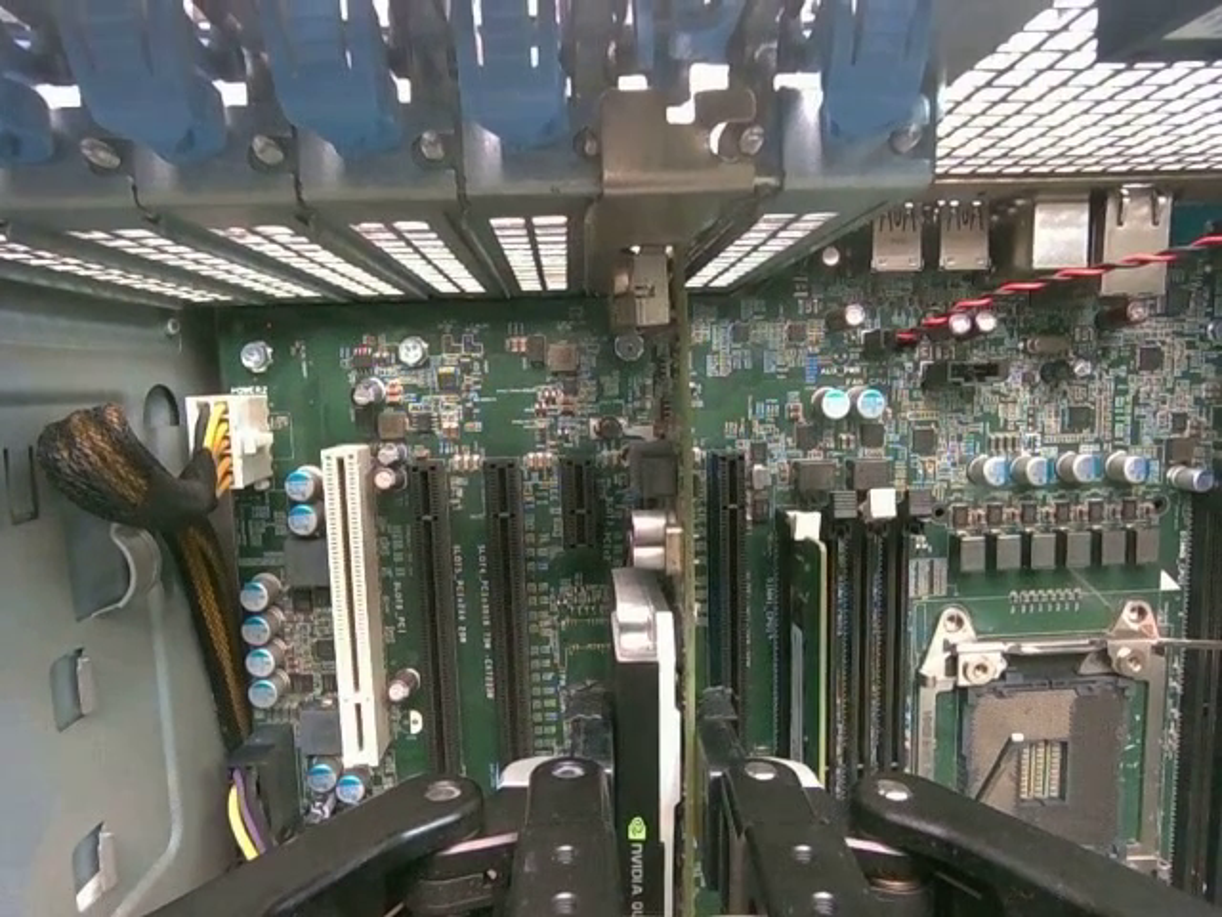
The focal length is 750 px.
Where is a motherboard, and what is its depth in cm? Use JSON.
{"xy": [940, 520], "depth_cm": 21.6}
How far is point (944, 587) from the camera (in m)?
0.218
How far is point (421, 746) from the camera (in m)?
0.215
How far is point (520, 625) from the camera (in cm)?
21.2
